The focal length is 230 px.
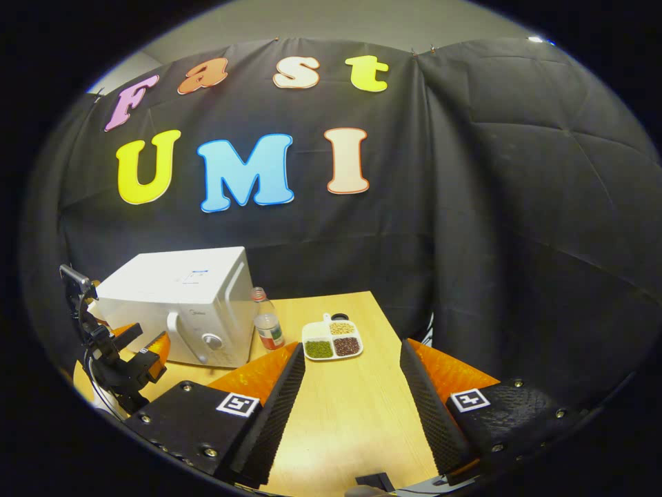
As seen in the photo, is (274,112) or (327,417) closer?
(327,417)

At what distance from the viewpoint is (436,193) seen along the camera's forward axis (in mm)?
749

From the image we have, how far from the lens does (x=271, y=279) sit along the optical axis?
0.883 m

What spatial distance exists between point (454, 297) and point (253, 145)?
0.984 metres

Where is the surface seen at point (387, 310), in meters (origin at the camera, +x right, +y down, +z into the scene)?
(0.277, 0.349, 1.023)

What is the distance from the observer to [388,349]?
0.525 m

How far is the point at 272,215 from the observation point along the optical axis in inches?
31.78

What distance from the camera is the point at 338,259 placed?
908mm

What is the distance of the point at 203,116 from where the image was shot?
1.987ft

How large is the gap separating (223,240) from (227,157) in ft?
1.187

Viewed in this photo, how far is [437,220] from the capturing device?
0.761m

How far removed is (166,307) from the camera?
1.160 feet

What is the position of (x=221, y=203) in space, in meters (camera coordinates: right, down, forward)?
(-0.416, -0.191, 0.751)

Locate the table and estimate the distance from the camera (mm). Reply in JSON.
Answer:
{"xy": [347, 415], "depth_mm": 331}

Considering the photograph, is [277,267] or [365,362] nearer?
[365,362]

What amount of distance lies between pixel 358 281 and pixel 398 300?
0.808 ft

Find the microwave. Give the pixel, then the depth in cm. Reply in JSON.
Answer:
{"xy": [183, 303], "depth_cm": 35.6}

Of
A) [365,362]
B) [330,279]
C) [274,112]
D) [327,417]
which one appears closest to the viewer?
[327,417]

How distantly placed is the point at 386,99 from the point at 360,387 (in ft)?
3.734
